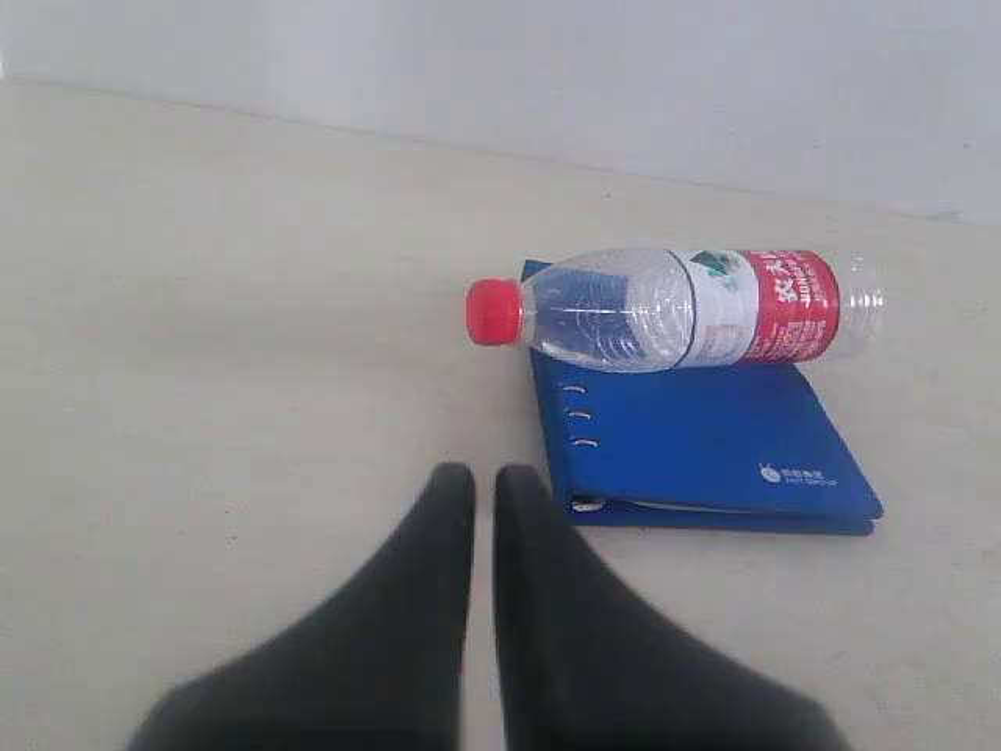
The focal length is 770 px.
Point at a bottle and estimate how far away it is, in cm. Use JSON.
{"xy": [645, 309], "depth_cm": 32.6}
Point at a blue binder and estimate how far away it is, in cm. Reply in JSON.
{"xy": [735, 446], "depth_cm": 37.4}
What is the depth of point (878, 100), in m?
0.620
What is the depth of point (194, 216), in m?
0.520
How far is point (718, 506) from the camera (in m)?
0.342
